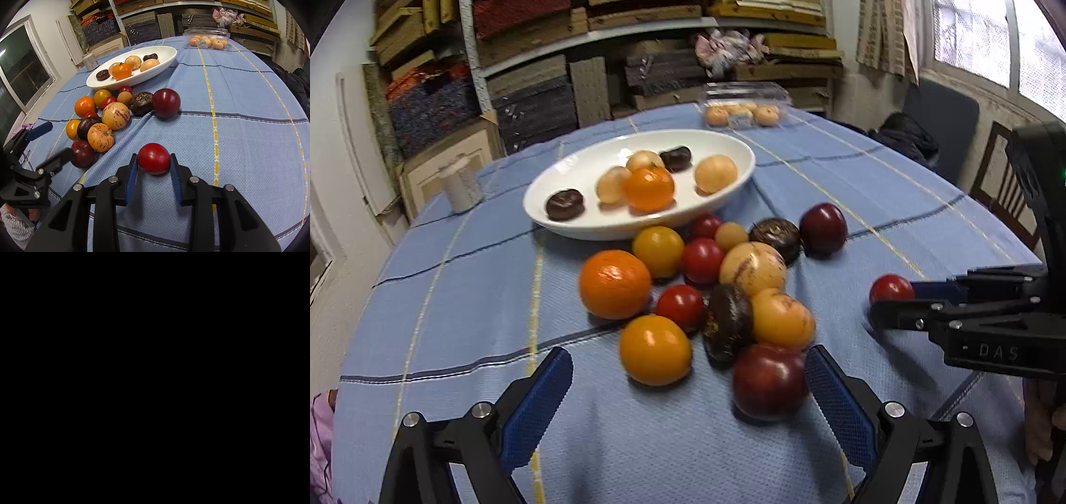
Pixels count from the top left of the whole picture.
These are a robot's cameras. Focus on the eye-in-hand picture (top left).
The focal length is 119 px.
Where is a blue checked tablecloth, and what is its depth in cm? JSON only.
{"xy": [242, 136], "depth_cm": 12.1}
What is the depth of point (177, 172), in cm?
8.5
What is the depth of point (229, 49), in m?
0.301
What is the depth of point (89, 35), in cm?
113.1
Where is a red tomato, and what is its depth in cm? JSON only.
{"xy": [154, 158], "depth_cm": 10.4}
